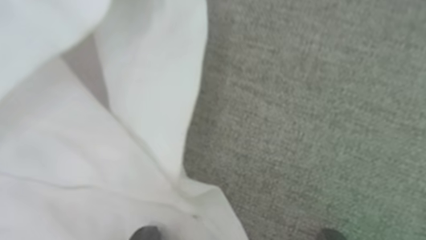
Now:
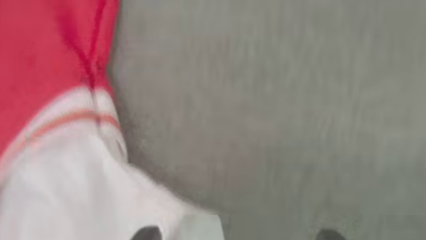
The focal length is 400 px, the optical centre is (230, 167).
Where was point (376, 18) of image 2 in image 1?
out of view
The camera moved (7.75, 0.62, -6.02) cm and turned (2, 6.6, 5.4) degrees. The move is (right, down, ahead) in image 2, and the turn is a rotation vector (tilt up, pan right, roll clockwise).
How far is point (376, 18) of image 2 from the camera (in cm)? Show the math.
Same point in image 1: out of view, so can't triangulate
Depth by eye ≈ 15.4 cm
